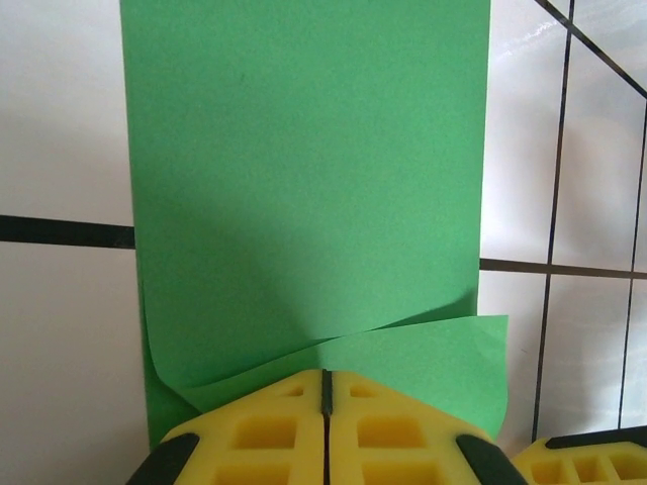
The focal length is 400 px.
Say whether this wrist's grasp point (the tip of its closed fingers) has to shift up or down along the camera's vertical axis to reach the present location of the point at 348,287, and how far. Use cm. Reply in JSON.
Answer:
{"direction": "up", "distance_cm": 2.4}

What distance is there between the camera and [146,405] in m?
0.073

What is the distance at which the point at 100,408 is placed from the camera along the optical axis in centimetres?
6.9

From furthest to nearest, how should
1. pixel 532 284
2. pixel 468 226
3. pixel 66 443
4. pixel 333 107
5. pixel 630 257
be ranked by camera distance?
pixel 630 257
pixel 532 284
pixel 468 226
pixel 333 107
pixel 66 443

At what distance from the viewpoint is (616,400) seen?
21.6 centimetres

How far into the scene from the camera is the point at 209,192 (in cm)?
7.8

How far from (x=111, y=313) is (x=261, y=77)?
55 millimetres

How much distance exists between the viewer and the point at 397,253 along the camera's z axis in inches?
4.31

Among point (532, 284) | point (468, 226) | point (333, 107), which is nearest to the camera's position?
point (333, 107)

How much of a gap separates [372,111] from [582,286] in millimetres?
145

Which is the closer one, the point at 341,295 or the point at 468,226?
the point at 341,295

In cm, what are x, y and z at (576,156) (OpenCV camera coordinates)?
(11.1, -3.9, 17.2)

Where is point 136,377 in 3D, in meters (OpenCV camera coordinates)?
(-0.034, 0.024, 0.072)

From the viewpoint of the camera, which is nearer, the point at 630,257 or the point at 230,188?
the point at 230,188

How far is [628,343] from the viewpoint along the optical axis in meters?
0.224

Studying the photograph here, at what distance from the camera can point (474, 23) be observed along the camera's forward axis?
0.409ft

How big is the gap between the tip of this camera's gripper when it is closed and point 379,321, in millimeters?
23

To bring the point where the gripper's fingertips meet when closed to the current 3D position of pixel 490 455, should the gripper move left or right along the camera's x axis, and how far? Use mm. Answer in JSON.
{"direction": "right", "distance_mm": 24}

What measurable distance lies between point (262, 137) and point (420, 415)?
0.204 feet

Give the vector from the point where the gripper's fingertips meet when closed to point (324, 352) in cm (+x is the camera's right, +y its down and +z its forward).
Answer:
(-0.1, -0.8, 0.2)

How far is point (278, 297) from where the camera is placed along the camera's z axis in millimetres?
88

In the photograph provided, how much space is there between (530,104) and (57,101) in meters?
0.149

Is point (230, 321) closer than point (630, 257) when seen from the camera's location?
Yes

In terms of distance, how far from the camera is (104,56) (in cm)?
6.6

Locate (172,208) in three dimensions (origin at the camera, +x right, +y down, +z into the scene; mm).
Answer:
(-28, -7, 74)

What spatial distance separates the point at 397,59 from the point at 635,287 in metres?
0.212

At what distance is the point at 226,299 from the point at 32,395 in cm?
3.5
